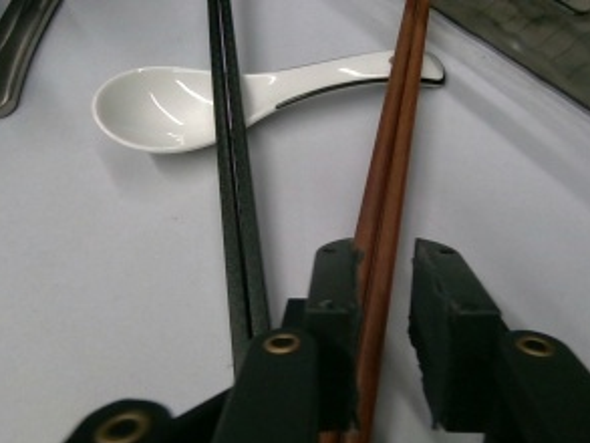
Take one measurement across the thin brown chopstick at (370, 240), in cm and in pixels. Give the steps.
Real size ≈ 1.3 cm
Opposite edges: (355, 238), (397, 244)
Apparent size = √((397 - 355)² + (244 - 238)²) = 42 px
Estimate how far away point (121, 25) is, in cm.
22.4
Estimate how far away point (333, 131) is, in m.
0.172
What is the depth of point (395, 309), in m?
0.132
